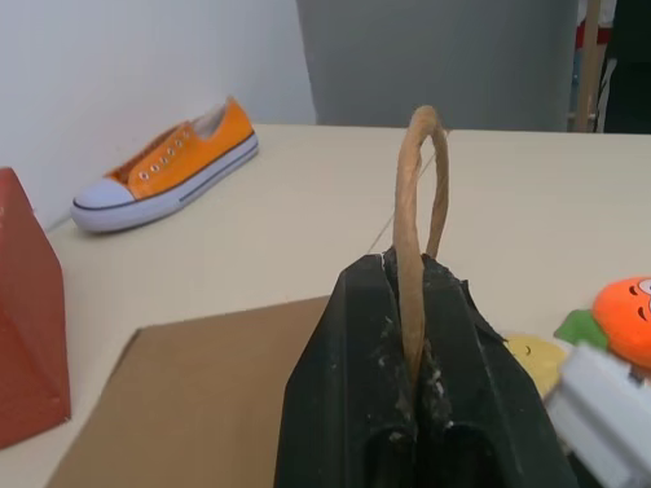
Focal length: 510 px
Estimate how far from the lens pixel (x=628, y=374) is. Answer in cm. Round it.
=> 15
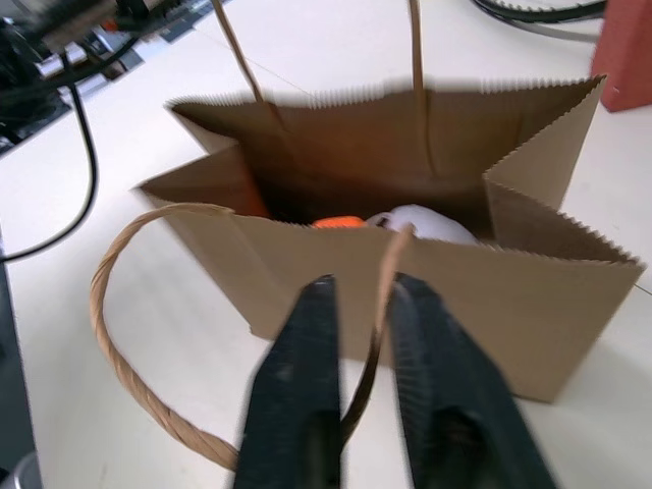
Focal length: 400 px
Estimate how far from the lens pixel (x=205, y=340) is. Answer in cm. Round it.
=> 30
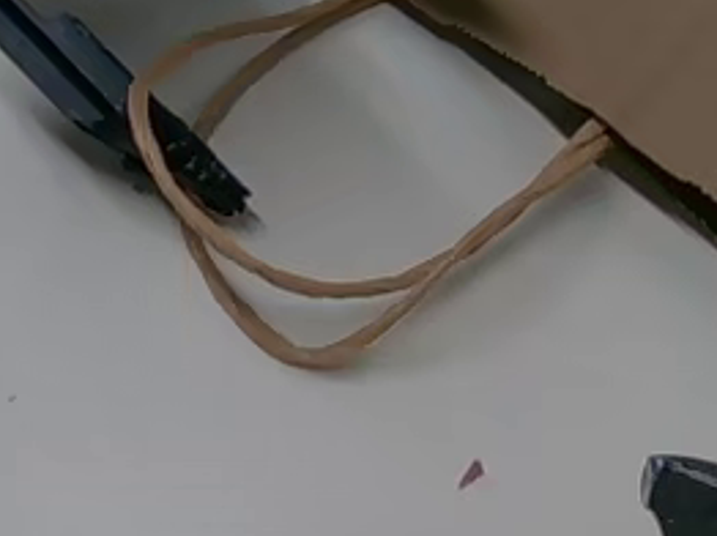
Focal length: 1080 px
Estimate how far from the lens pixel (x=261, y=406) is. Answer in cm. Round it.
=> 20
